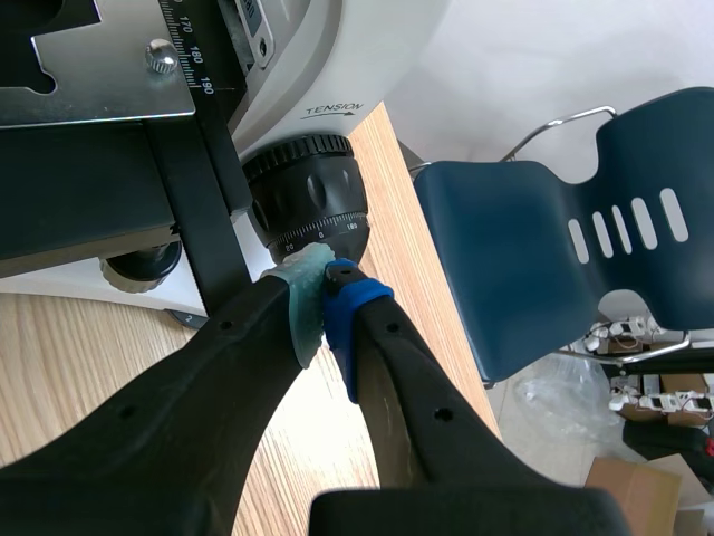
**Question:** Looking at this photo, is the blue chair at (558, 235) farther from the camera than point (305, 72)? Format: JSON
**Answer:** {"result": true}

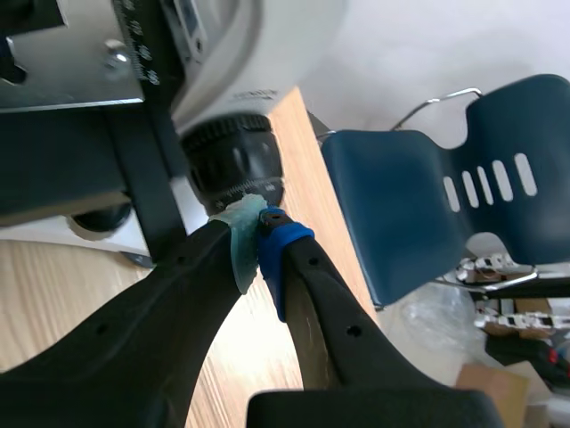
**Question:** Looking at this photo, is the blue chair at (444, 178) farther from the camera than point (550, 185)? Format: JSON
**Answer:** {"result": true}

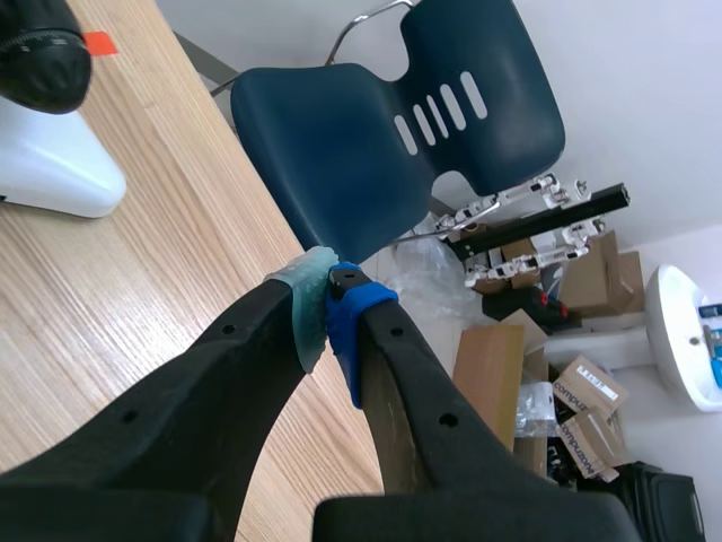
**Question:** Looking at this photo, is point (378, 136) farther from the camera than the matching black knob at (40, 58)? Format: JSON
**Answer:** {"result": true}

